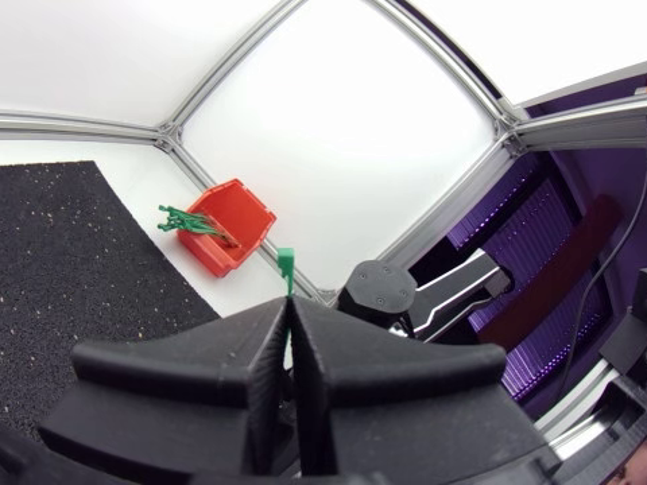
depth to the spot at (310,99) = 0.765 metres
camera range to the spot at (155,73) = 0.566 metres
the spot at (523,229) depth value = 2.407 metres
distance from camera to the spot at (520,217) = 2.377 metres
depth of the spot at (99,284) = 0.317 metres
the spot at (442,124) z-depth = 0.754 metres
estimated depth of the spot at (440,131) = 0.760 metres
